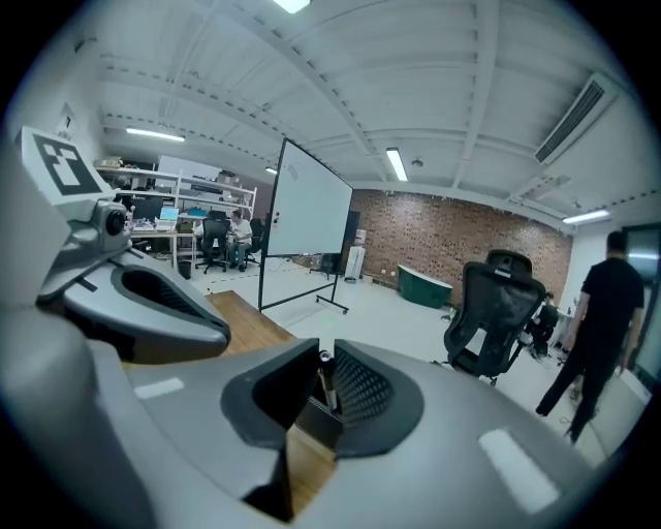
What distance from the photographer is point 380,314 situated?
94.01 inches

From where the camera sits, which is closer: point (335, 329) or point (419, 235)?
point (335, 329)

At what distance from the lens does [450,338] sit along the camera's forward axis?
0.872m

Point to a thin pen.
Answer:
(324, 380)

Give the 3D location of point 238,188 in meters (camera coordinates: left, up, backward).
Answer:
(2.391, 1.943, -3.518)

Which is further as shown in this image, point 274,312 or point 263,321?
point 274,312

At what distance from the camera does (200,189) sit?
373.0cm

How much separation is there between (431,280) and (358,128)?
128.32 inches

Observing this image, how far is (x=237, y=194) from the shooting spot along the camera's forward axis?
13.416 feet

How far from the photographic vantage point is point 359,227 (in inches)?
167.18

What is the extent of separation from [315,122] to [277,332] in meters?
3.120

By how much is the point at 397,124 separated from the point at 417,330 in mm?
3173

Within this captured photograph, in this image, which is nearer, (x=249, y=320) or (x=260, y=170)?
(x=249, y=320)

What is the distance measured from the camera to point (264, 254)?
44.86 inches

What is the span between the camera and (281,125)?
227.8cm

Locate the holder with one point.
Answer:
(318, 422)

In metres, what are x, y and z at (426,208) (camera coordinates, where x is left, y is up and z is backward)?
(-2.367, 1.331, -3.335)

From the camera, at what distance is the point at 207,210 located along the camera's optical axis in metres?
4.090

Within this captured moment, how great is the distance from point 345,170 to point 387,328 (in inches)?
158.38
